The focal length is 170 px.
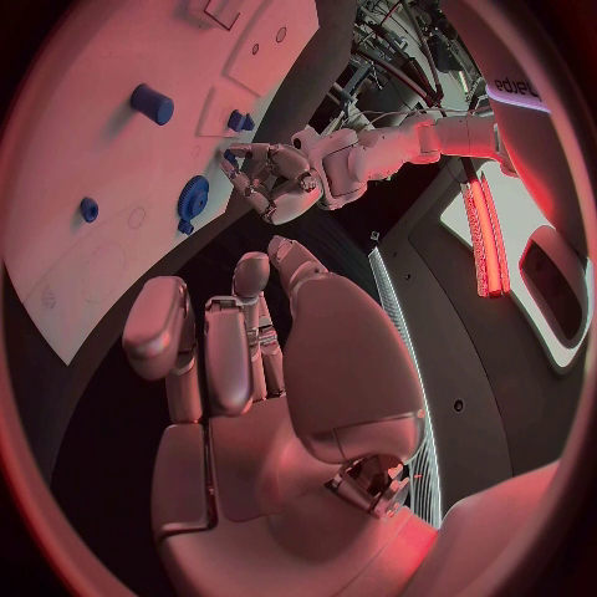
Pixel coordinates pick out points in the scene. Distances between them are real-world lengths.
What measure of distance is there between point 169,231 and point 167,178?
0.085 m

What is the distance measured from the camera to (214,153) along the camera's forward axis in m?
0.206

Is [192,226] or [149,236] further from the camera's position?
[192,226]

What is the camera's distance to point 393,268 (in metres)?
2.384

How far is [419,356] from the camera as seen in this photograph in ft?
4.829

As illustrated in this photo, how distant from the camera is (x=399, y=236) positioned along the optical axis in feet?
8.300

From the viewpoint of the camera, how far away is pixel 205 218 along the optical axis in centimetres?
31.1

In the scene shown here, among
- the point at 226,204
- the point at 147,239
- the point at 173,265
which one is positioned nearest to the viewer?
the point at 147,239

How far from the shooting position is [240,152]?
0.216 meters

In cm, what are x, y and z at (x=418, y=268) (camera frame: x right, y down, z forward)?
(174.2, -33.8, 195.5)

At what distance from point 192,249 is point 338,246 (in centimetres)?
205.0

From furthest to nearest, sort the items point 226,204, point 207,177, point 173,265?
point 226,204
point 173,265
point 207,177

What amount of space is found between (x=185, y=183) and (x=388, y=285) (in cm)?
267.0

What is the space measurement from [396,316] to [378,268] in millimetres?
974

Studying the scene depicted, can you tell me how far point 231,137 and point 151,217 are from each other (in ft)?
0.532

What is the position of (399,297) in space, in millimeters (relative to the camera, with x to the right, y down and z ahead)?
(1466, -2, 2056)

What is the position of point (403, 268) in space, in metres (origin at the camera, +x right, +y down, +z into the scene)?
(1.652, -0.364, 2.200)

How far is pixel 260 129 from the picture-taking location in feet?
0.930

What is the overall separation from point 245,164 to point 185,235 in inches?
7.75

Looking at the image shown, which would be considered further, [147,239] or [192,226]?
[192,226]

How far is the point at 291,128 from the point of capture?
1.425 feet

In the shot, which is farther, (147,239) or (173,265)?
(173,265)

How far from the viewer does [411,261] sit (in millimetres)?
2116
